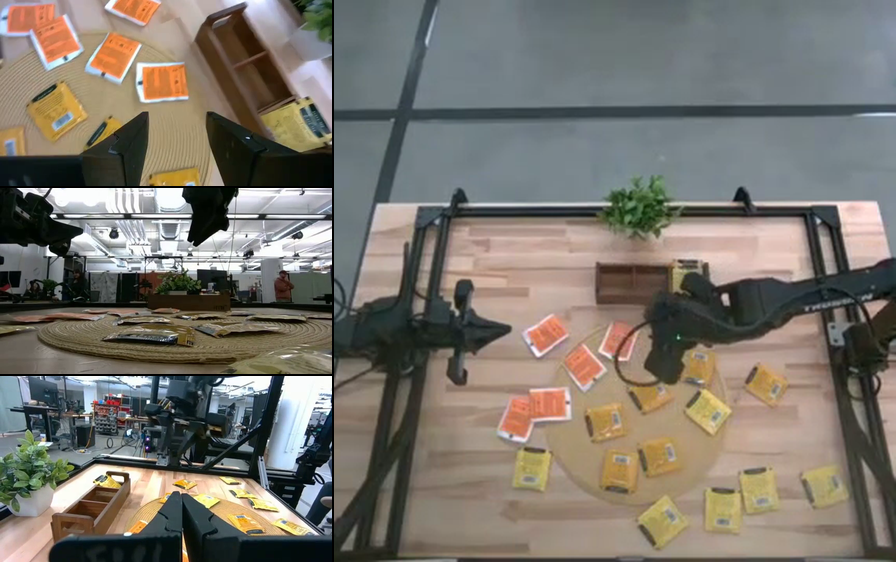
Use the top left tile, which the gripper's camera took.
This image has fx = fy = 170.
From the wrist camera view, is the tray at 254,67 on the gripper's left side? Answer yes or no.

No.

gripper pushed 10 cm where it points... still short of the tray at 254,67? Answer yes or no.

Yes.

